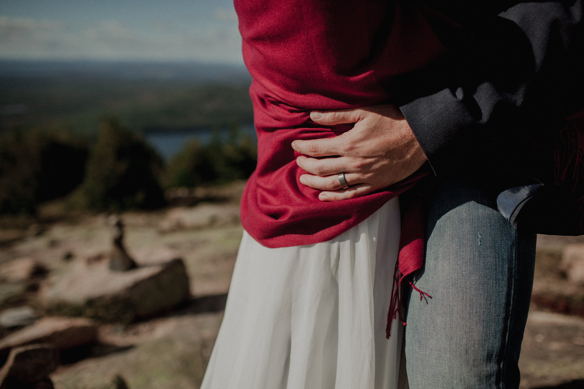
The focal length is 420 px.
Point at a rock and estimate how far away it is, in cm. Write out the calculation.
Location: (116, 290)
Endpoints: (39, 291), (187, 287)
Span in the image = √((187 − 39)² + (291 − 287)²) = 148 px
Physical span ≈ 80.2 cm
Distance from the camera = focal length × physical span ÷ span in the image = 420 × 80.2 ÷ 148 = 227.6 cm
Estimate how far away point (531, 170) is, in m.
0.670
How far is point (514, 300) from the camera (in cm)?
64.2
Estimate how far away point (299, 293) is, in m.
0.730
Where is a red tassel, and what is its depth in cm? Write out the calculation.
Location: (398, 298)
Endpoints: (388, 338), (398, 262)
Span in the image = √((398 − 388)² + (338 − 262)²) = 77 px
Physical span ≈ 13.6 cm
Distance from the camera = focal length × physical span ÷ span in the image = 420 × 13.6 ÷ 77 = 74.2 cm
